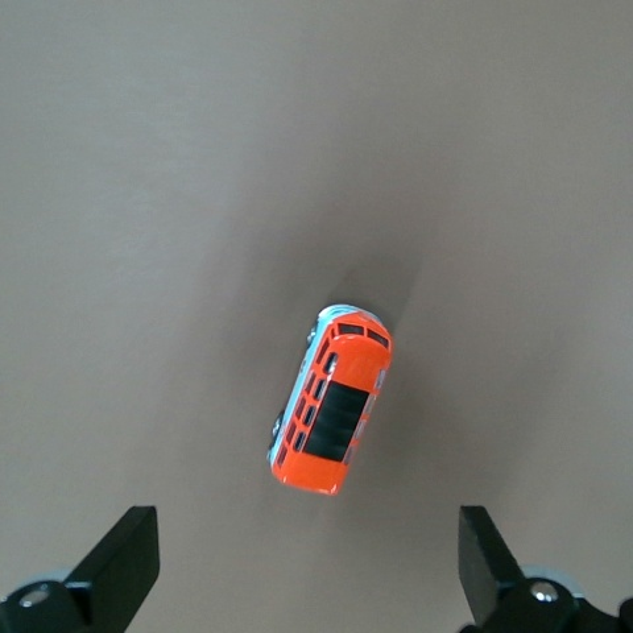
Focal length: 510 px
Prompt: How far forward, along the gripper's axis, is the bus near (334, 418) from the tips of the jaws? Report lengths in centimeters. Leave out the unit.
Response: 15.9

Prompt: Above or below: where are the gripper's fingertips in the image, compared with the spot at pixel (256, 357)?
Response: below

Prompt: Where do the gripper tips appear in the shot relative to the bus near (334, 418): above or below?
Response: below

